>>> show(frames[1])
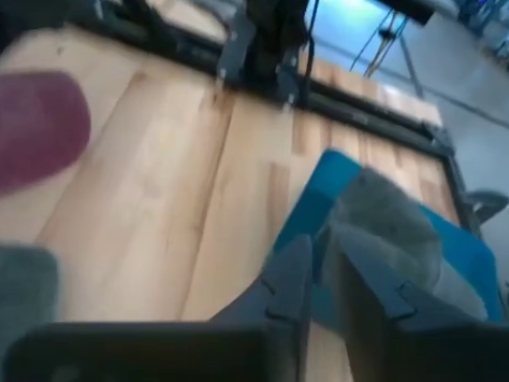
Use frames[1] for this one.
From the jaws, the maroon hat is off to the left as seen in the photo.
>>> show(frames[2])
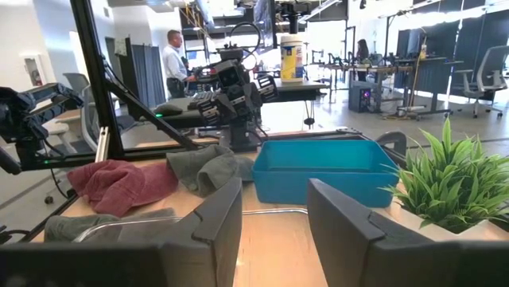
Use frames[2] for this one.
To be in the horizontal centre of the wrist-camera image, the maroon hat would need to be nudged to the right.
